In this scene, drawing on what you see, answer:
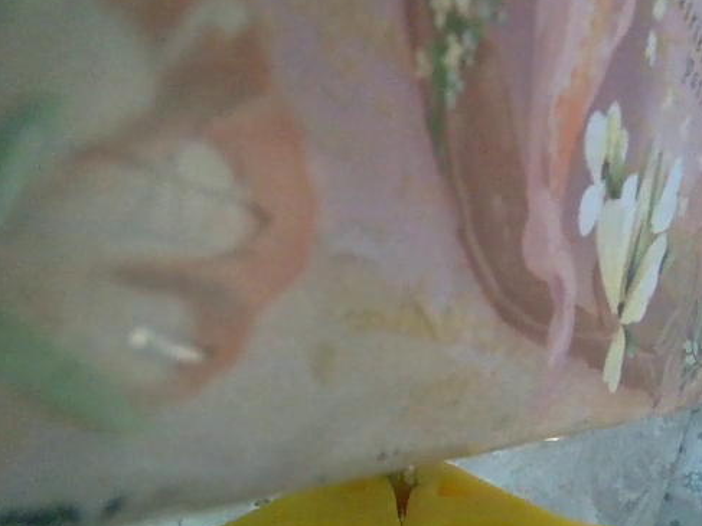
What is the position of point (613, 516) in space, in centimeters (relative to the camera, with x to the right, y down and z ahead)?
(22.4, 21.7, 46.0)

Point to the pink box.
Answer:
[358, 222]

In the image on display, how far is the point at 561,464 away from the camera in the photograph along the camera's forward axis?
1.068ft

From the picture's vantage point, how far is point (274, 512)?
7.2 cm

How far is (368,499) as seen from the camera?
0.244 feet

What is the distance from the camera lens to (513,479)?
277 millimetres

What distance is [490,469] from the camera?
25.4cm

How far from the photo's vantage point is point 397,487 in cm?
7.7

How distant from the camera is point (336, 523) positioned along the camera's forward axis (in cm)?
7.0

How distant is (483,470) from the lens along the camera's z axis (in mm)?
249

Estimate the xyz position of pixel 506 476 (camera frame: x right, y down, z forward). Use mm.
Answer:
(77, 105, 270)
